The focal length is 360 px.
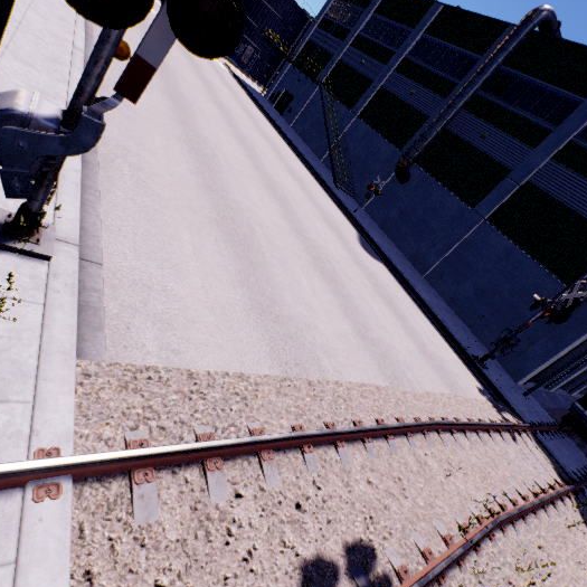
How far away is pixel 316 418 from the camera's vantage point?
5.99 meters

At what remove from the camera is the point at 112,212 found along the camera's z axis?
6.75 m

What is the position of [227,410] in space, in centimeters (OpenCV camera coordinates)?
(-88, 156, 490)

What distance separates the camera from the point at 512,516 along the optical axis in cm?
755

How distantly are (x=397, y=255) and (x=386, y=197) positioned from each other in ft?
20.5

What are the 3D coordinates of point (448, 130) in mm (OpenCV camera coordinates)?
(10718, -11275, 23795)

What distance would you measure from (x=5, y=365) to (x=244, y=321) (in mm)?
3901

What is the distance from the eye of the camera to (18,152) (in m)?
3.67

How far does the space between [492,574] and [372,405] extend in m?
3.29

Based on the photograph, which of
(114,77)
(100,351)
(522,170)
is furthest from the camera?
(522,170)

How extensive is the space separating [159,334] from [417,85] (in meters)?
29.4

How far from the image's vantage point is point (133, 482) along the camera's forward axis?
3.48 meters

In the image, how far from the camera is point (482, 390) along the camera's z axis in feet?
45.8

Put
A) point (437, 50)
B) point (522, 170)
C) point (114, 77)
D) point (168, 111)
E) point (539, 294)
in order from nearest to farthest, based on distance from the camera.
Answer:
point (114, 77)
point (168, 111)
point (539, 294)
point (522, 170)
point (437, 50)

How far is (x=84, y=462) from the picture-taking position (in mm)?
3183

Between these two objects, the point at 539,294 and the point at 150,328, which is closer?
the point at 150,328

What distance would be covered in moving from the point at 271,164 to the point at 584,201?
52.8ft

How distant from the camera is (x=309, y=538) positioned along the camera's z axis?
14.2 feet

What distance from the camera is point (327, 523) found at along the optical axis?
4658 mm

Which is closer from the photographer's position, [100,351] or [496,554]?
[100,351]

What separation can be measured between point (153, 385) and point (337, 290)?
7791mm

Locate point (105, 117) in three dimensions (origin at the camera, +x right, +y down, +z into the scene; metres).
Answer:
(-5.01, -4.72, 9.58)

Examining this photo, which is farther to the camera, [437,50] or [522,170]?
[437,50]
